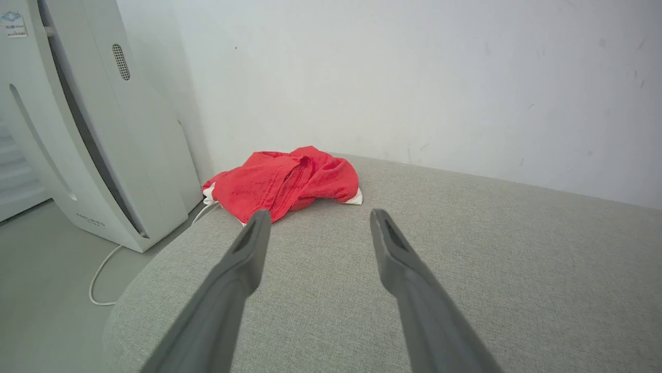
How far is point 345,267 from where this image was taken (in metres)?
0.291

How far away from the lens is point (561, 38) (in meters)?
0.471

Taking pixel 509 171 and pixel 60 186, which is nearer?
pixel 509 171

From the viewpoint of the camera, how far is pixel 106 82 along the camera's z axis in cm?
60.9

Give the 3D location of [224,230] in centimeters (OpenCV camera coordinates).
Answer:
(-14.9, 7.2, 36.6)

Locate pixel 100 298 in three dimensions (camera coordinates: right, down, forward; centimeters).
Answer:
(-64.0, 33.3, 69.5)

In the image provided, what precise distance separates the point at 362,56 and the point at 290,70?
0.205 metres

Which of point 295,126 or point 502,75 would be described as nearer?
point 502,75

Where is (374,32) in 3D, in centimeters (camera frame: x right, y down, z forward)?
(10.5, -33.9, 58.8)

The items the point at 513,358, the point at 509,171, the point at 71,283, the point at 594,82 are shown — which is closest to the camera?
the point at 513,358

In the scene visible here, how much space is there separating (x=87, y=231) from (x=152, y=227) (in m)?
0.350

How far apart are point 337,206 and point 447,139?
0.409 metres

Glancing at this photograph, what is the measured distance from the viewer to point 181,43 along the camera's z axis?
787 mm

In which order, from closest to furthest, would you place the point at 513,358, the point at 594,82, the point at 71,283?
the point at 513,358 → the point at 594,82 → the point at 71,283

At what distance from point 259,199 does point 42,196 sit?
131.7 cm

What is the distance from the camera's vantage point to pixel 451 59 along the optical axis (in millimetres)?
558

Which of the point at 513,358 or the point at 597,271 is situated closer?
the point at 513,358

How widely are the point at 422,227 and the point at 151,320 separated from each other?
333mm

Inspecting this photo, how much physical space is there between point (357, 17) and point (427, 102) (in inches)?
10.09

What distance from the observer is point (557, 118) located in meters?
0.534

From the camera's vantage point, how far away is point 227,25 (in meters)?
0.706

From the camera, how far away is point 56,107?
1.777 feet

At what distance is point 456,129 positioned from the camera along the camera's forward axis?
0.621 m
